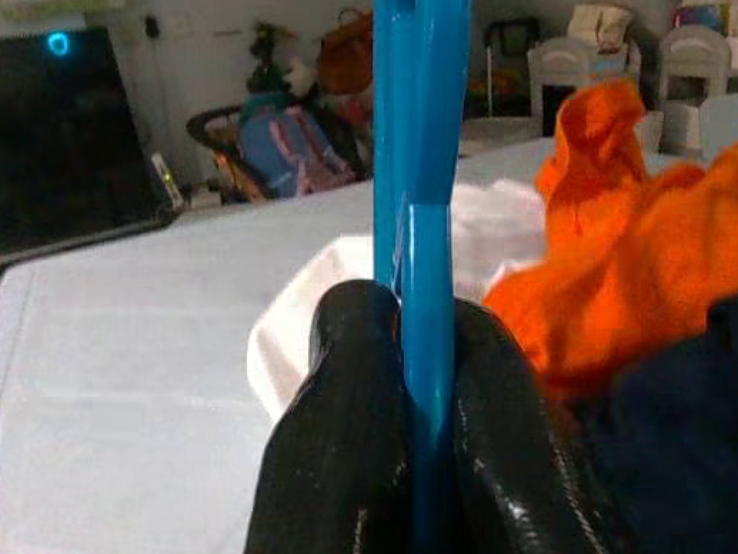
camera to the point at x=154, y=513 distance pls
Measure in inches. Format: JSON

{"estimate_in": 10.2}

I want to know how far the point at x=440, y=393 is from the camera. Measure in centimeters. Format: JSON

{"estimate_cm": 7.0}

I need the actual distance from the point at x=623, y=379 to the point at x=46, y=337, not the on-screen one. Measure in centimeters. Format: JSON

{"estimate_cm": 41.0}

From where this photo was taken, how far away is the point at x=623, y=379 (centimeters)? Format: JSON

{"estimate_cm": 18.9}

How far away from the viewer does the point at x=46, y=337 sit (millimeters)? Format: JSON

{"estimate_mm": 437}

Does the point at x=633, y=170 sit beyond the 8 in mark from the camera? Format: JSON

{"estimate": true}

